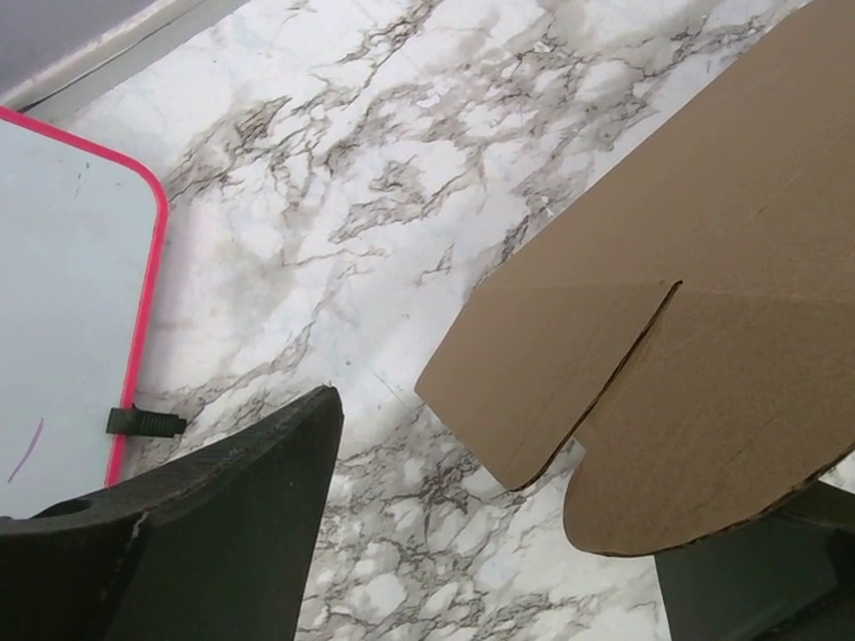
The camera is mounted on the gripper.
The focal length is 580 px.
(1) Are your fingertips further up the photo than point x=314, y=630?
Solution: Yep.
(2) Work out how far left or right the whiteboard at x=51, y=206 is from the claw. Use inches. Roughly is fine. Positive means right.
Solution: -8
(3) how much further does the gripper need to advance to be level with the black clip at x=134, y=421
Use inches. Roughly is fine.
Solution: 3
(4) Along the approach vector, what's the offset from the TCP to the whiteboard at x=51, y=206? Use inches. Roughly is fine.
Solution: 6
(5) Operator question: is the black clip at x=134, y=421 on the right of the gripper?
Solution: Nope.
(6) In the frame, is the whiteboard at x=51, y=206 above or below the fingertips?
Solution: Above.
